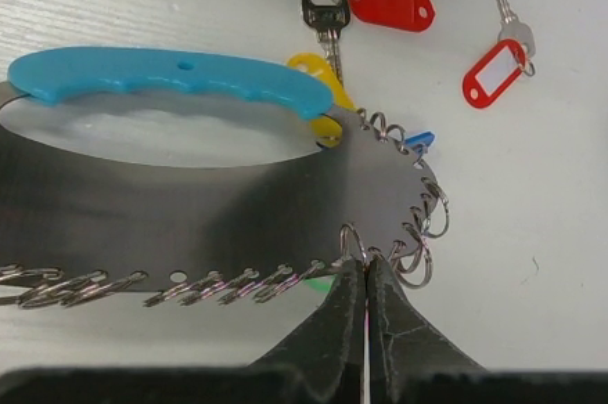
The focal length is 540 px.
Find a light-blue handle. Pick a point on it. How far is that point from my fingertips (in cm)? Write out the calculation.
Where the fingertips would meet: pixel (368, 270), depth ≈ 14.9 cm
Light-blue handle: pixel (168, 83), depth ≈ 19.8 cm
Ahead = object depth - fingertip depth = 19.8 - 14.9 = 4.9 cm
Right of the fingertips ≈ -7.4 cm
Down from the fingertips ≈ -6.3 cm
Total distance = √(ahead² + right² + down²) = √(4.9² + (-7.4)² + (-6.3)²) = 10.9 cm
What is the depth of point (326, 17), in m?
0.251
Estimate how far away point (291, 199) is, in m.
0.182
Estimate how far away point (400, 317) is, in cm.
10.1
